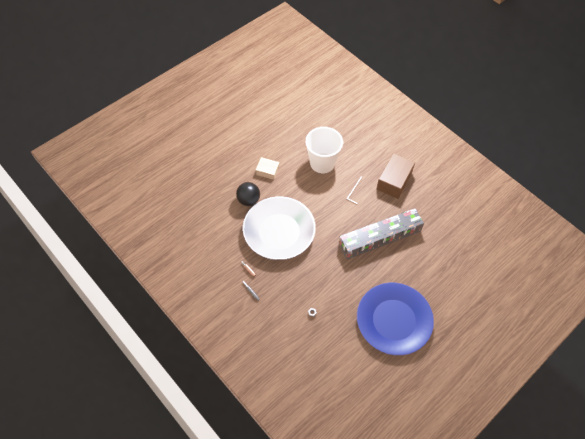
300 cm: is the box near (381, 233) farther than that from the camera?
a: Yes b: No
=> b
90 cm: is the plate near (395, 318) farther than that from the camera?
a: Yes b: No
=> a
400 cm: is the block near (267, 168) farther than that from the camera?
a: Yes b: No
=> b
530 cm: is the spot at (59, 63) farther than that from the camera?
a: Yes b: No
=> b
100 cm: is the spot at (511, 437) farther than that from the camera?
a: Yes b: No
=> a
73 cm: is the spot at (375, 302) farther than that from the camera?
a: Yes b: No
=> a
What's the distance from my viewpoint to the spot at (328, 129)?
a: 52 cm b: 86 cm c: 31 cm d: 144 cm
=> d
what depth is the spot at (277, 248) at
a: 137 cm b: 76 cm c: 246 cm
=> a
